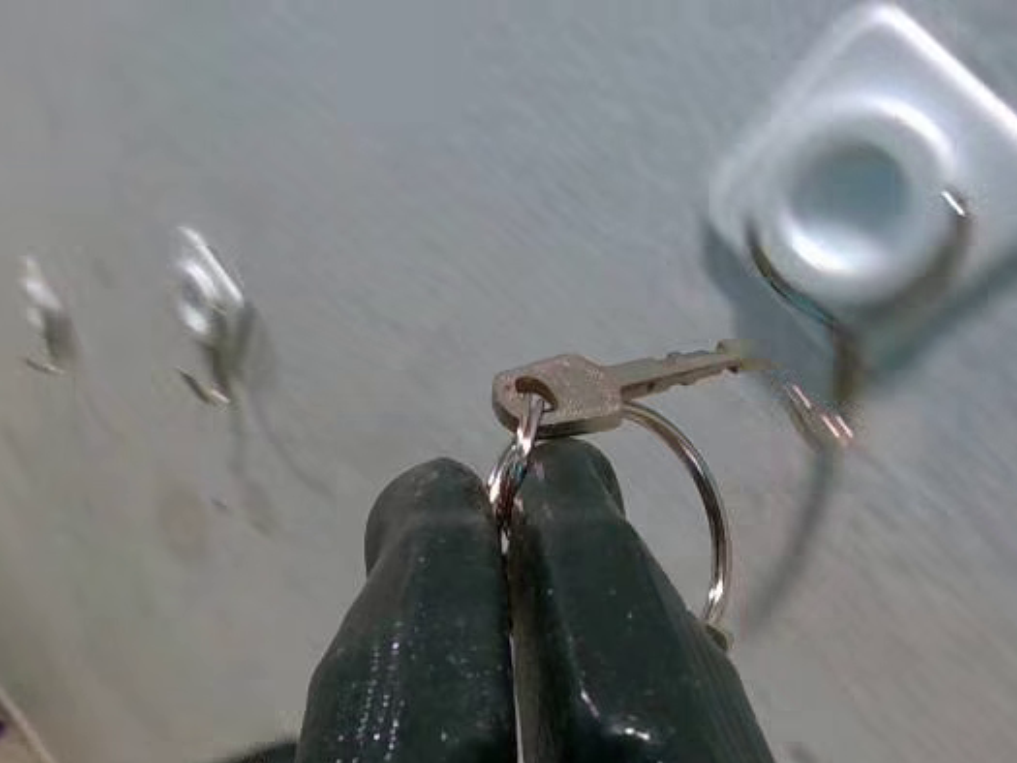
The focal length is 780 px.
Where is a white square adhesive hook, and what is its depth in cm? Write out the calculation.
Location: (884, 183)
Edges: (779, 95), (978, 277)
Apparent size = √((978 − 779)² + (277 − 95)²) = 270 px
Actual size ≈ 4.4 cm
Depth = focal length × actual size / apparent size = 780 × 4.4 / 270 = 12.7 cm
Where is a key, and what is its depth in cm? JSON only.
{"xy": [584, 390], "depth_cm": 10.9}
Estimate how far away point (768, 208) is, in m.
0.132
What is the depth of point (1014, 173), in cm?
10.9
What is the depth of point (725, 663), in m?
0.065
